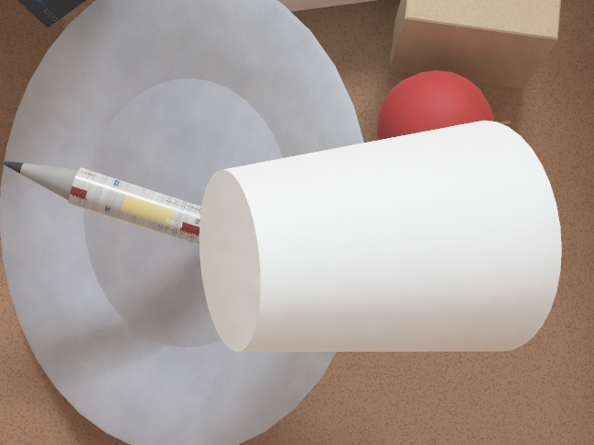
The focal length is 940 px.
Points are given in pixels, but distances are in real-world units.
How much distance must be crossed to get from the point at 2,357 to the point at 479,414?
0.25 metres

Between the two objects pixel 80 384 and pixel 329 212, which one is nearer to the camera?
pixel 329 212

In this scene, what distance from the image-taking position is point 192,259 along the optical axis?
452 mm

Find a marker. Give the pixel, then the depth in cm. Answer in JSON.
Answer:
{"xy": [118, 199], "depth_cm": 41.8}

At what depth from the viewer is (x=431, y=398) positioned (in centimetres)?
49.5

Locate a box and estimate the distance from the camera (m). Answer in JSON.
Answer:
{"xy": [476, 35], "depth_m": 0.476}

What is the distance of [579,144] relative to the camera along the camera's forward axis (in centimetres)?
52.8

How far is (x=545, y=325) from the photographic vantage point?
1.656 feet

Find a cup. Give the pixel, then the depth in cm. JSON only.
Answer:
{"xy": [384, 246], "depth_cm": 29.9}

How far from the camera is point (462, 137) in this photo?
1.086 ft

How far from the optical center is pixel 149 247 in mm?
467

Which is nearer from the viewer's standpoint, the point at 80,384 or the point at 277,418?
the point at 277,418

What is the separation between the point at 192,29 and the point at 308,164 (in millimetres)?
158

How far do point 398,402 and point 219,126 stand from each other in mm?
174

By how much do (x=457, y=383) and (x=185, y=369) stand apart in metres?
0.15

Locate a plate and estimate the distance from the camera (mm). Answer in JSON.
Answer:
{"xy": [167, 134], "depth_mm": 461}

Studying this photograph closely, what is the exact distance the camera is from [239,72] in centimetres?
43.3

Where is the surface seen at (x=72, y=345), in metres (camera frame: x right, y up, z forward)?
(-0.115, -0.064, 0.483)

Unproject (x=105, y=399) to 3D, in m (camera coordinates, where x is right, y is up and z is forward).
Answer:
(-0.095, -0.088, 0.467)

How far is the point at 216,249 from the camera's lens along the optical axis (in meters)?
0.33
